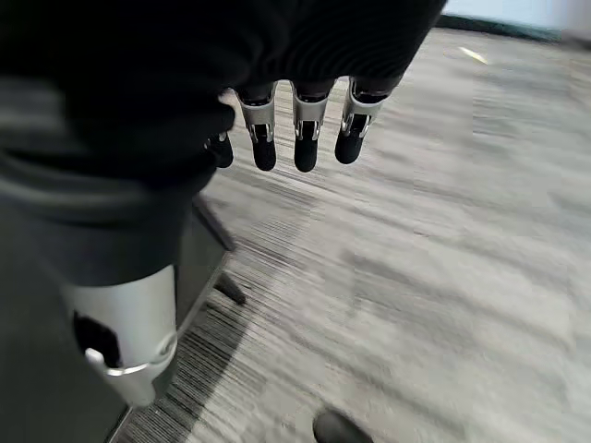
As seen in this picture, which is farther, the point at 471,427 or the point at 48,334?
the point at 471,427

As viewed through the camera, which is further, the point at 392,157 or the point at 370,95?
the point at 392,157

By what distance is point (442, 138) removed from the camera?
2.536 ft

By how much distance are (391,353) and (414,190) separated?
1.288ft

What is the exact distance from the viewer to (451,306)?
22.46 inches

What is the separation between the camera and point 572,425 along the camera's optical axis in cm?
45.7

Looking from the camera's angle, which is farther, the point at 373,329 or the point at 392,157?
the point at 392,157

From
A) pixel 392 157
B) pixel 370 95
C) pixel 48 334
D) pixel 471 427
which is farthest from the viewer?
pixel 392 157

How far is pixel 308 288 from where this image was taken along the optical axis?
62.8cm

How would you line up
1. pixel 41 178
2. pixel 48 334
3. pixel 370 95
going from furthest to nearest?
pixel 48 334, pixel 370 95, pixel 41 178

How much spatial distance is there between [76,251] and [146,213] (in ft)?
0.05

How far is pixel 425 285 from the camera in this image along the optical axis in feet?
1.96

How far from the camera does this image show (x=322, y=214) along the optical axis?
28.16 inches

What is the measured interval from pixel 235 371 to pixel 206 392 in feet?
0.21

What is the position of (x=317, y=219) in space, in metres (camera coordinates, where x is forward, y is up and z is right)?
(0.711, 0.042, 0.089)

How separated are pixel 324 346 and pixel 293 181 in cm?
42.4

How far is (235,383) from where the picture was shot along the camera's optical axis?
1.819 ft

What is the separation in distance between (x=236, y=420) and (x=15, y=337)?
43.9 cm

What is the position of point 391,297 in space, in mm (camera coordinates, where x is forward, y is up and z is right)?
(594, -127, 226)

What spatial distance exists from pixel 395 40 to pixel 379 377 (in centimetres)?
57.5

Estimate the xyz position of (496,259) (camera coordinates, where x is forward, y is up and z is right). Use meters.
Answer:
(0.601, -0.050, 0.449)

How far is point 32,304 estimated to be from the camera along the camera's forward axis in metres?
0.20

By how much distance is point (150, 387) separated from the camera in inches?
3.49
